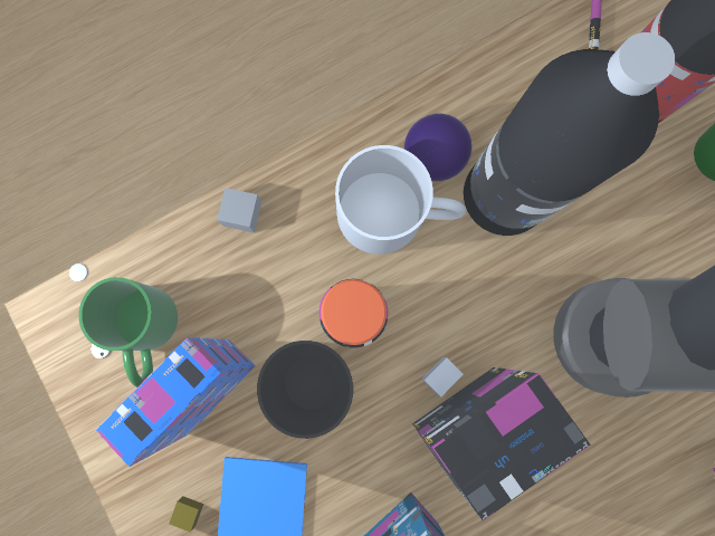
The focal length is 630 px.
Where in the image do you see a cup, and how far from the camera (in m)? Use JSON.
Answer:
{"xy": [305, 389], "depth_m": 0.634}

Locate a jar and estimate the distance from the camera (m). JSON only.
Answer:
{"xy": [353, 313], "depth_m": 0.532}

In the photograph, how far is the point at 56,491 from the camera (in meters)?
1.225

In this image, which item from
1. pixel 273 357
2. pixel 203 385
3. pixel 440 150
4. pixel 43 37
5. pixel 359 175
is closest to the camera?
pixel 203 385

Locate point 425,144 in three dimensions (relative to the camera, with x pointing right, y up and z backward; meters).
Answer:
(0.064, 0.118, -0.607)

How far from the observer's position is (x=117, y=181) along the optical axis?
1.305m

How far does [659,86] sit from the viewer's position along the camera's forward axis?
0.566m

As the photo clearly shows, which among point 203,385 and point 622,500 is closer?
point 203,385

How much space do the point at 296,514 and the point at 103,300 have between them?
0.280 m

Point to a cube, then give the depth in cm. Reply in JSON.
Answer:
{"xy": [186, 514], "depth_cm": 59.9}

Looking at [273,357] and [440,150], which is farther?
[440,150]

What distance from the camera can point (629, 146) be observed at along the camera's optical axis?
1.359ft

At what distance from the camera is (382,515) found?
2.048ft

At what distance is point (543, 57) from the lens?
68.6cm

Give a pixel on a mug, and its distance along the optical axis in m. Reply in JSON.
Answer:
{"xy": [125, 318], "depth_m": 0.640}

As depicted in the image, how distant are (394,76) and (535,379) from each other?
38.71 inches

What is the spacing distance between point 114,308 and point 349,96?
2.771 feet

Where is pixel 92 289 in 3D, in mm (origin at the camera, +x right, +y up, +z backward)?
(-240, -20, -557)

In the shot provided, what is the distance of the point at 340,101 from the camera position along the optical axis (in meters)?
1.334

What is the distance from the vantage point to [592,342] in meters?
0.608

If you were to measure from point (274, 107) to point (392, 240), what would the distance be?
0.842 metres
